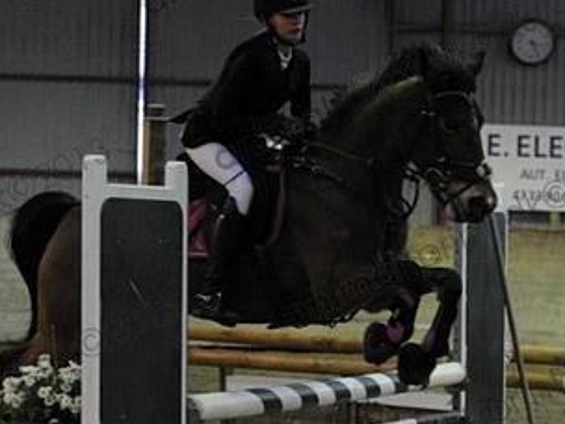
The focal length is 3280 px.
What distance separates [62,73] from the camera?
117 ft

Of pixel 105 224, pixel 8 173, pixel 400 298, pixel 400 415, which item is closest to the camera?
pixel 105 224

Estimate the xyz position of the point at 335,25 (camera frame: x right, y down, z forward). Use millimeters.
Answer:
(580, -2043, 35930)

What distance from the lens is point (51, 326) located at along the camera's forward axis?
10888 mm

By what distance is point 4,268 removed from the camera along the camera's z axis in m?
32.7

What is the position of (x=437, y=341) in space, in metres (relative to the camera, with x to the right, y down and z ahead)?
(0.50, 0.42, 10.55)

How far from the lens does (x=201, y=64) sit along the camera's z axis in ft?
117

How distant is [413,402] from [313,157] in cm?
407

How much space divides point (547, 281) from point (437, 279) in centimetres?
2224

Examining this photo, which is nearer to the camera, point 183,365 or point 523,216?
point 183,365

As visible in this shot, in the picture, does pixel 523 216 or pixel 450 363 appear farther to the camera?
pixel 523 216

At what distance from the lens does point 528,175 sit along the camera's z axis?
116 ft

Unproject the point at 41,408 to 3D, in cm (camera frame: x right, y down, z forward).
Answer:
(-66, 53, 892)

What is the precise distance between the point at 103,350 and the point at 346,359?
7.78m

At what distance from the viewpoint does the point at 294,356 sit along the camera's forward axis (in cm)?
1621

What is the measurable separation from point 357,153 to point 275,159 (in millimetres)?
331

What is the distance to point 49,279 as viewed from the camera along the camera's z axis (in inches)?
428

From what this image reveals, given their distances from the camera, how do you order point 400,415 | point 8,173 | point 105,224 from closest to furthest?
point 105,224 < point 400,415 < point 8,173

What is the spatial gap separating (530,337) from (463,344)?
2058 cm

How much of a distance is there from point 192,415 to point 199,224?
2.58 meters

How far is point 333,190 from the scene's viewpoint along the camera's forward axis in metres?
10.9

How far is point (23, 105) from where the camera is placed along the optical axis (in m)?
35.4

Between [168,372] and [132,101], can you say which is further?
[132,101]
